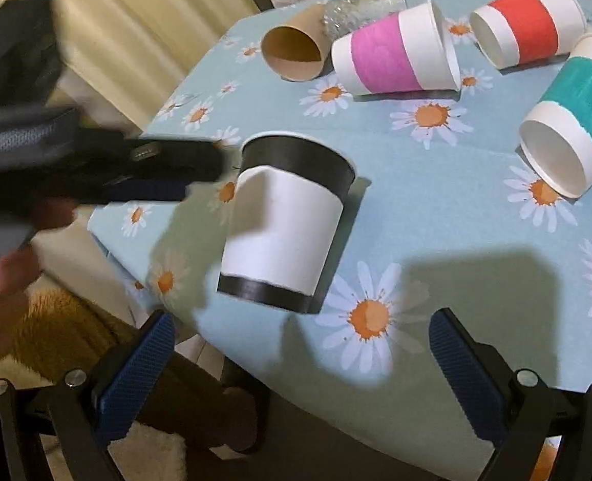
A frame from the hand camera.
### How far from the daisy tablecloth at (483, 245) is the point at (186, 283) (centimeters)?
22.5cm

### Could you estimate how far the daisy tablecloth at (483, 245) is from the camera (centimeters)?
15.7cm

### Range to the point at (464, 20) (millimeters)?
238mm

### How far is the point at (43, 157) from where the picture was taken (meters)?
0.072m

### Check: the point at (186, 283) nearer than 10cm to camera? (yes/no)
no

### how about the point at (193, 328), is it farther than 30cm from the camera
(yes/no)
no

